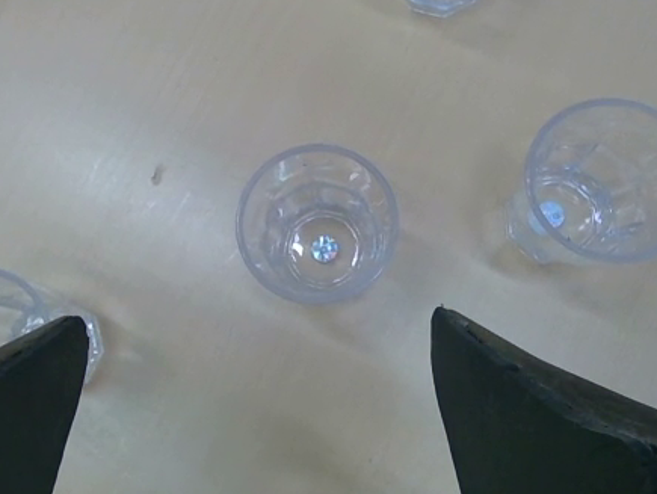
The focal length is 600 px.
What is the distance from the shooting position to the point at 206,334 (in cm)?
29.7

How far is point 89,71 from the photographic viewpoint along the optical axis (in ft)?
1.07

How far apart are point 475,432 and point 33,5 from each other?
345 mm

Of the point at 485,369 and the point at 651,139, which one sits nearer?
the point at 485,369

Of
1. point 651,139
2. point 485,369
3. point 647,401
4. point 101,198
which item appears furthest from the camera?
point 101,198

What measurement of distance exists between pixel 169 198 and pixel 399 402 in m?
0.16

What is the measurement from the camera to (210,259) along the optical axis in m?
0.30

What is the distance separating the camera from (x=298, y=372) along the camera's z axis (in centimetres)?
29.2

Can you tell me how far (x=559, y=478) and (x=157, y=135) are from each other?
0.917ft

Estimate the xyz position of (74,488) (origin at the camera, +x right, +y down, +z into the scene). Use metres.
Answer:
(-0.126, 0.121, 0.285)

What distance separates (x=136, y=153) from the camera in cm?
31.6

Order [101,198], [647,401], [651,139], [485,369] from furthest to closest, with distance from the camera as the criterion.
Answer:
1. [101,198]
2. [647,401]
3. [651,139]
4. [485,369]

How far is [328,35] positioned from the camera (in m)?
0.32

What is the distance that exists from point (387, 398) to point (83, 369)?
6.88 inches

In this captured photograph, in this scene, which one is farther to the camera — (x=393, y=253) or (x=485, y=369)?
(x=393, y=253)

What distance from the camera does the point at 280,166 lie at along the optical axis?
0.31 metres

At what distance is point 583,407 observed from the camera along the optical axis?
0.09 meters

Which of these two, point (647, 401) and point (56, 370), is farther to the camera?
point (647, 401)

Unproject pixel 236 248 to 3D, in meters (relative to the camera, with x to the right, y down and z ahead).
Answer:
(-0.048, 0.001, 0.305)

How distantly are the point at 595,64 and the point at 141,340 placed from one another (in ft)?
0.89

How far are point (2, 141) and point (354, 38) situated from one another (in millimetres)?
204

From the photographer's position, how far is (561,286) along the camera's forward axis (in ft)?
0.97

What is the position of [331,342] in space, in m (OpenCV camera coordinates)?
(0.001, 0.047, 0.294)
